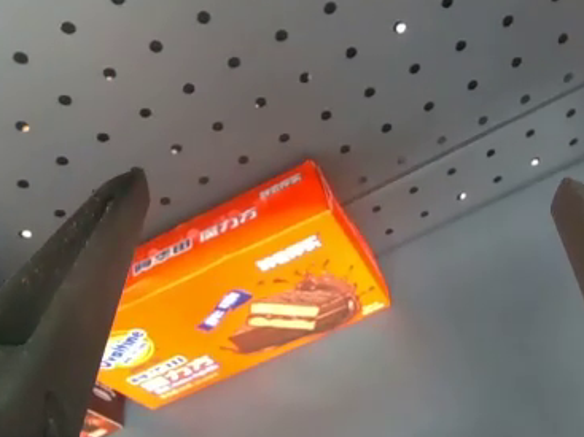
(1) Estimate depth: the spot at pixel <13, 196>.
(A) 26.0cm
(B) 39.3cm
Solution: A
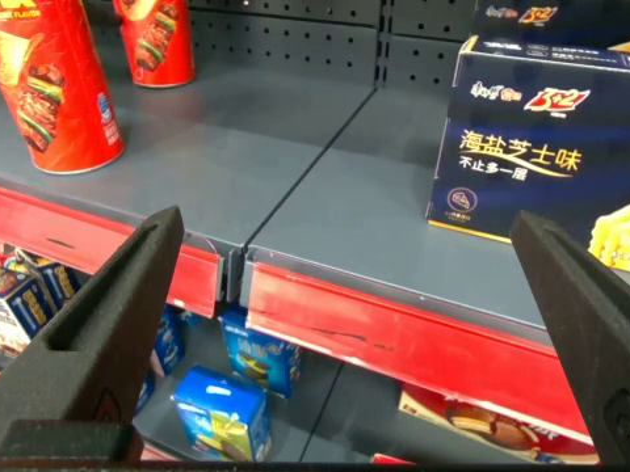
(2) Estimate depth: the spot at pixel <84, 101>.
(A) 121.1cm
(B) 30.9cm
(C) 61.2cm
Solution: B
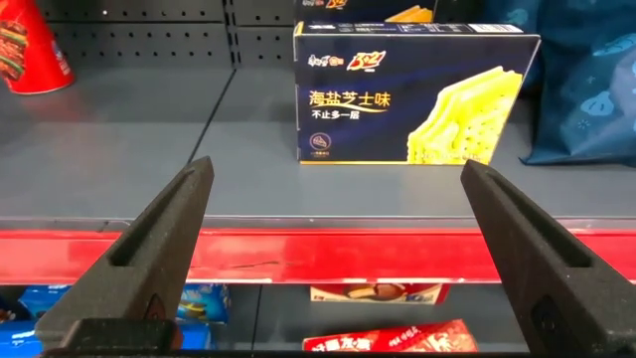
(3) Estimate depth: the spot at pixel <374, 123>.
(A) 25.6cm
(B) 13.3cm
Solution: A
